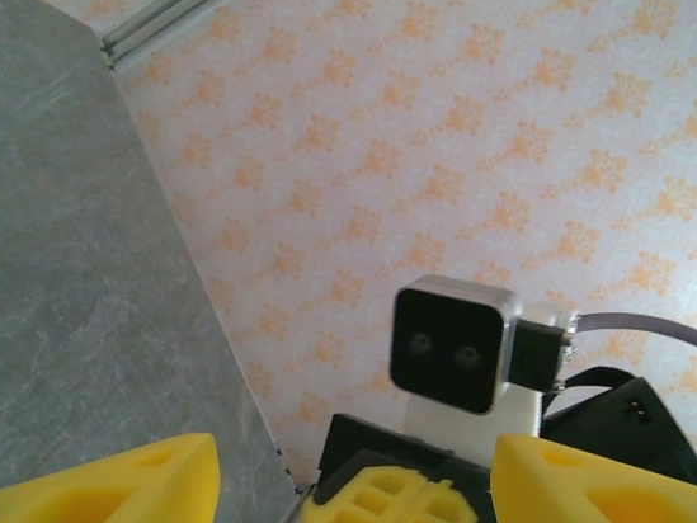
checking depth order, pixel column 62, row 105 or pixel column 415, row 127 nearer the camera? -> pixel column 62, row 105
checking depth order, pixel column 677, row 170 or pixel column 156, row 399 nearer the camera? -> pixel column 156, row 399
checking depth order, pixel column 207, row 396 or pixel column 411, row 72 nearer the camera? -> pixel column 207, row 396
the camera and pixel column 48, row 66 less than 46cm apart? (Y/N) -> N
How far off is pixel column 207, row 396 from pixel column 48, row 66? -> 42.2cm
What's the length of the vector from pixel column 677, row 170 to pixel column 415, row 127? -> 32.8cm
